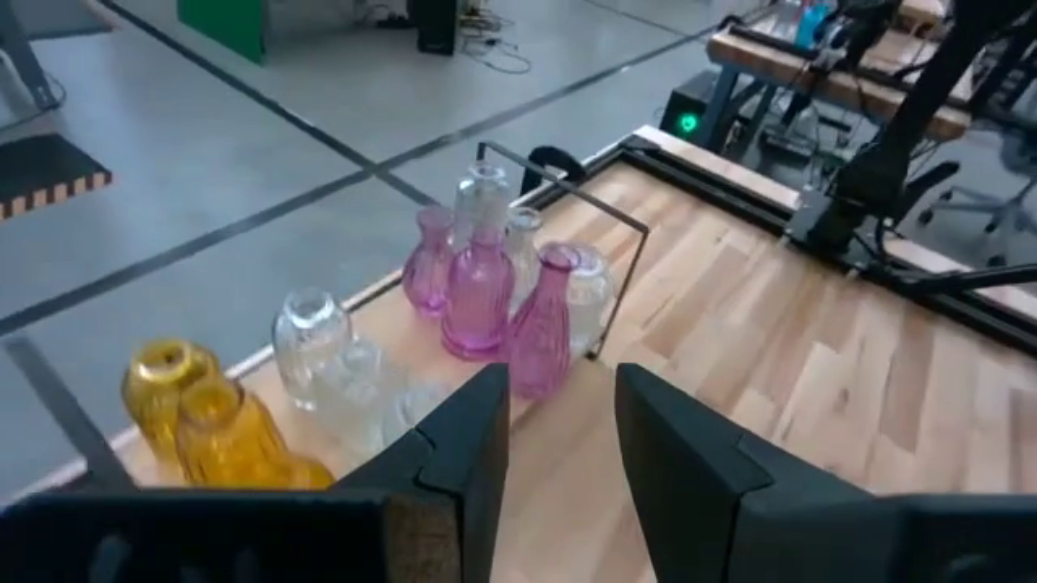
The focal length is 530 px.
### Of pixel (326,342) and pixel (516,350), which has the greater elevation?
Pixel (326,342)

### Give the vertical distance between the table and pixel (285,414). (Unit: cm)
4.5 cm

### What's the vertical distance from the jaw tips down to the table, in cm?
34.7 cm

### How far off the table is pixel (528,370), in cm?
7.7 cm

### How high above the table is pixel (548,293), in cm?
15.6 cm

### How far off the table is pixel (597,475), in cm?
0.0 cm

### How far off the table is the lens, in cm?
43.2 cm

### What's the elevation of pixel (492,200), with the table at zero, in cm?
15.8 cm

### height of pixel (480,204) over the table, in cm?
15.3 cm

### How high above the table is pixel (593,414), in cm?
0.0 cm

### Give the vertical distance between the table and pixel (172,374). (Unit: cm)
13.8 cm

